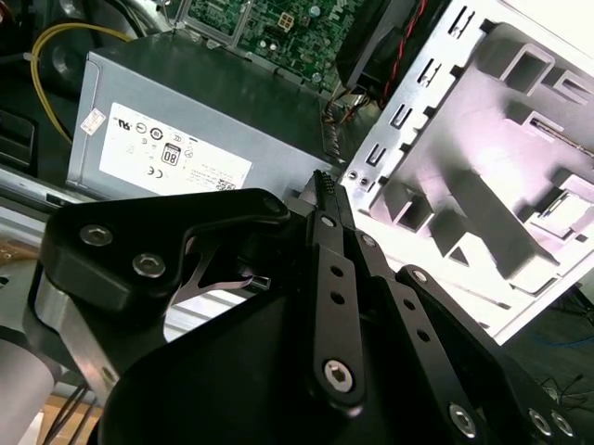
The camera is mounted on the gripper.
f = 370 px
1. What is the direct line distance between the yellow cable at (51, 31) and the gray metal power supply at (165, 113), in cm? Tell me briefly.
I get 14.3 cm.
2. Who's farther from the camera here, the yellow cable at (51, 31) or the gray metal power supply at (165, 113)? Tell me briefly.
The yellow cable, it's more distant.
